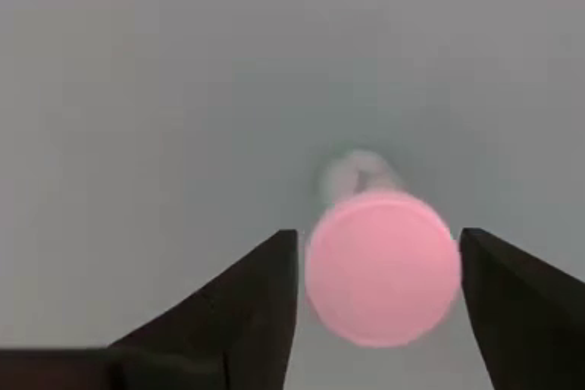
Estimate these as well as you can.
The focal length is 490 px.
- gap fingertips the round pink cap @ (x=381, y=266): 0.033 metres
